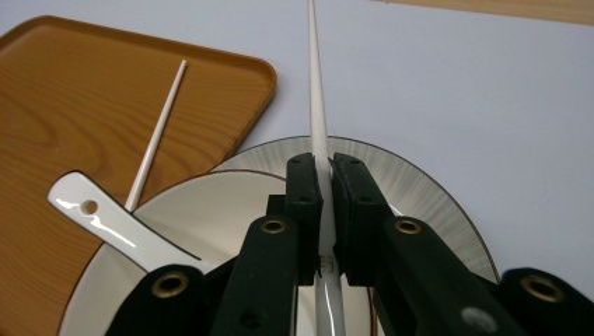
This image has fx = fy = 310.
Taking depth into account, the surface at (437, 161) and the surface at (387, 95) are 7 cm apart.
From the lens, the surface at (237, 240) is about 16 cm away.
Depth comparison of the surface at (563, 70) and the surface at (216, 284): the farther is the surface at (563, 70).
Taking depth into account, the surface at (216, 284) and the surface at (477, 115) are 23 cm apart.
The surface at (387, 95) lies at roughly 24 cm from the camera.
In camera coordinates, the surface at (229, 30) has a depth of 32 cm.
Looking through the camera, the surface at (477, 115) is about 22 cm away.
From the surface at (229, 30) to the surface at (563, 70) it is 30 cm.
